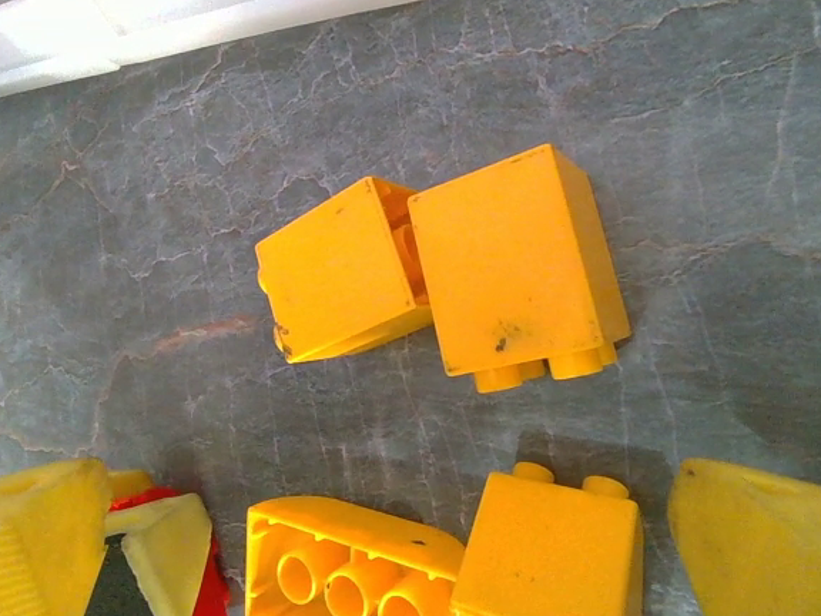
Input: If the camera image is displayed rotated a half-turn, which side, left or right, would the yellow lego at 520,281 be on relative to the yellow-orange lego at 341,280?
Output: Left
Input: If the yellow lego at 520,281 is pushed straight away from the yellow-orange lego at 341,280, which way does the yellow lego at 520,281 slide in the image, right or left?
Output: Right
